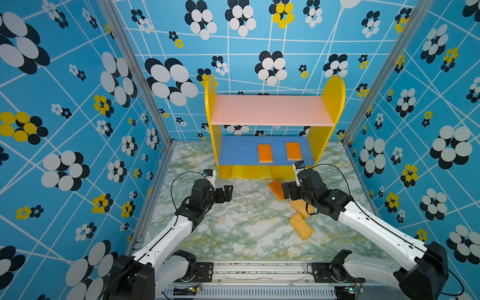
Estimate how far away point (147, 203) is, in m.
1.006
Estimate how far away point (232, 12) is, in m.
0.741
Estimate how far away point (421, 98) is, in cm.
73.0
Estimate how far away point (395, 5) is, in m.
0.712
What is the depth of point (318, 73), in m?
0.924
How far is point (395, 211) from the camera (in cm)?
85.2
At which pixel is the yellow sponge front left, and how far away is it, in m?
(237, 171), 1.054 m
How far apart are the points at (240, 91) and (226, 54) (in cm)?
19.8
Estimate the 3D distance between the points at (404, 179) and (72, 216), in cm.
127.4
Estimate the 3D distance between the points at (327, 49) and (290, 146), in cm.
47.7
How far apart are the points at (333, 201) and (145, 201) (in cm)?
93.9
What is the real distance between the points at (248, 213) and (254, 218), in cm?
3.9
